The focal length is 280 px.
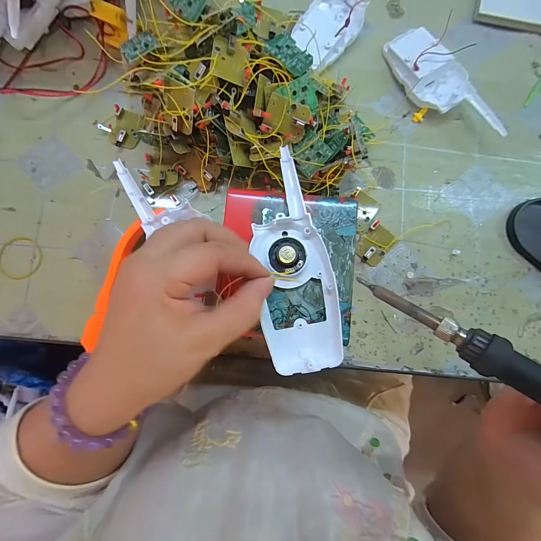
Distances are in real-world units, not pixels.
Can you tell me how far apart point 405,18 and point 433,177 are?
20.4 cm

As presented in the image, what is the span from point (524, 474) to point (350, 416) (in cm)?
18.5

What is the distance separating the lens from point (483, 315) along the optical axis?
30.3 cm

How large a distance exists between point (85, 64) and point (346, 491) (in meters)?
0.511

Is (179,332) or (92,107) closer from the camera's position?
(179,332)

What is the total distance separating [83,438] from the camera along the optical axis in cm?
16.1

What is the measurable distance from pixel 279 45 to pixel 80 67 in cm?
25.0

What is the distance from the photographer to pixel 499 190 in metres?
0.320

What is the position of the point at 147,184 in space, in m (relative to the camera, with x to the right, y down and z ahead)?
(-0.137, -0.095, 0.313)

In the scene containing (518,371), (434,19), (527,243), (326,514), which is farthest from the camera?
(434,19)

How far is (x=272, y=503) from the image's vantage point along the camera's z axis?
192mm

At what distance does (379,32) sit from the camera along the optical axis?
341 millimetres

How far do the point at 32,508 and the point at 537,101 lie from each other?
610mm

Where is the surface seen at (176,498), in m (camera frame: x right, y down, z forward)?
(-0.062, 0.151, 0.186)

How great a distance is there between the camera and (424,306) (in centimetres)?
30.5

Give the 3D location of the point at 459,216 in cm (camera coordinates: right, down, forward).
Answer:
(21.3, -6.1, 31.7)

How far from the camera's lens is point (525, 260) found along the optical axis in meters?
0.306

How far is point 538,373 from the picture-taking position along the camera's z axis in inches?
5.38

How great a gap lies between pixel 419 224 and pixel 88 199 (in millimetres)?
376

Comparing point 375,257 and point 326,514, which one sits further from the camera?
point 375,257

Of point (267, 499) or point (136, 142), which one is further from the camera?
point (136, 142)

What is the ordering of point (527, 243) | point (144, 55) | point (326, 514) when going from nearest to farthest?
point (326, 514)
point (144, 55)
point (527, 243)

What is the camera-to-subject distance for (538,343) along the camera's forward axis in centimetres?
29.9
